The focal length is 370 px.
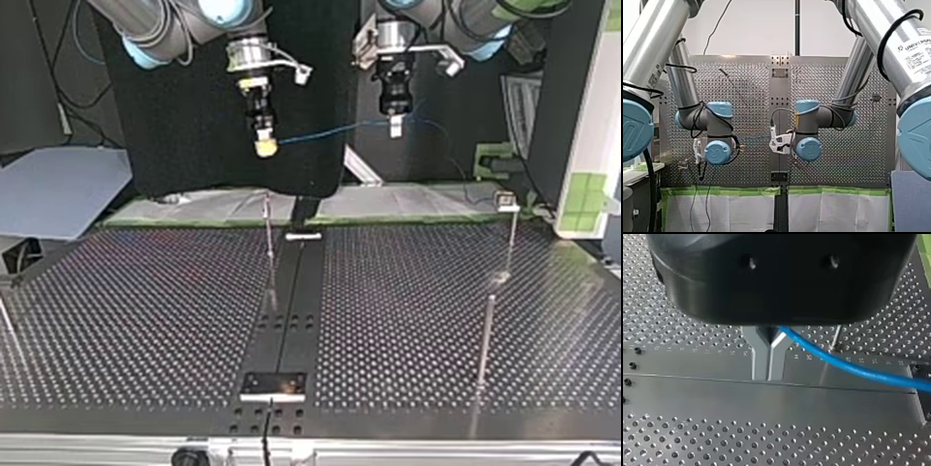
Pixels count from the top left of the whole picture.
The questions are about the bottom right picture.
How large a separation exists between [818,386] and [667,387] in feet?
0.719

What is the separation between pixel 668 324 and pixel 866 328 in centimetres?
33.1

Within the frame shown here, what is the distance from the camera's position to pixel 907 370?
583mm

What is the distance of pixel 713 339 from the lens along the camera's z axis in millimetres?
588

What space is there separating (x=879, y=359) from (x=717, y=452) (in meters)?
0.290

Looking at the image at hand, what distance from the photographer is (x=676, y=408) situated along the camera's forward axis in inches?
19.62

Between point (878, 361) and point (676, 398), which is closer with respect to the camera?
point (676, 398)

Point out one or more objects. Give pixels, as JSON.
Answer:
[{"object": "blue cable", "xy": [866, 373]}]

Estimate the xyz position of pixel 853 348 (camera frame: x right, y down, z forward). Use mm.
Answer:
(121, -3, 604)

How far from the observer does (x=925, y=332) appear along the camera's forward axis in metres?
0.642

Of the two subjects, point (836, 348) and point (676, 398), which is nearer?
point (676, 398)

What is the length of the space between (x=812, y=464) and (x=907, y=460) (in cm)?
12.0

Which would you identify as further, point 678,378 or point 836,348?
point 836,348

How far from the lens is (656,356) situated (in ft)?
1.817

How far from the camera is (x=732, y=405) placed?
0.510 m

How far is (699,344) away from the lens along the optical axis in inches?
22.77

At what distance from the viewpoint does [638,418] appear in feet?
1.577

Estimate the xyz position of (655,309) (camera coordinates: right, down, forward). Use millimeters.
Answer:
(-209, -70, 621)
